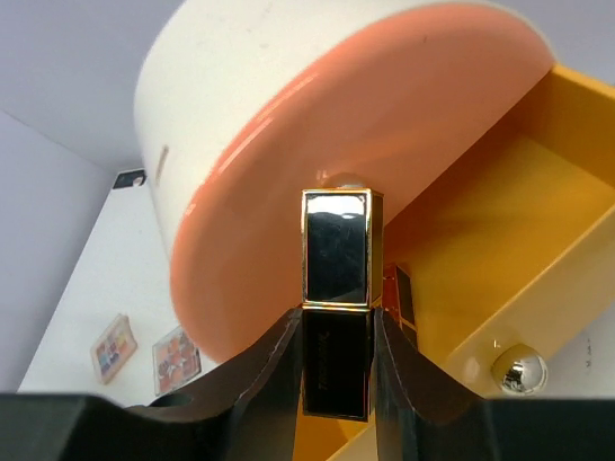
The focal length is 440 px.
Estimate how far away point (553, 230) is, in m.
0.24
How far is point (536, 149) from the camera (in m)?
0.26
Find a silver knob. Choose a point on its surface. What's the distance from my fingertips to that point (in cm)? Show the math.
Where the fingertips would meet: pixel (339, 322), depth ≈ 14.9 cm
Silver knob: pixel (519, 372), depth ≈ 18.2 cm
Forward = object depth − fingertip depth = 18.2 − 14.9 = 3.3 cm
Right of the fingertips ≈ 7.3 cm
Down from the fingertips ≈ 2.5 cm
Straight-line distance = √(forward² + right² + down²) = √(3.3² + 7.3² + 2.5²) = 8.4 cm
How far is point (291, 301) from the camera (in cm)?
21.2
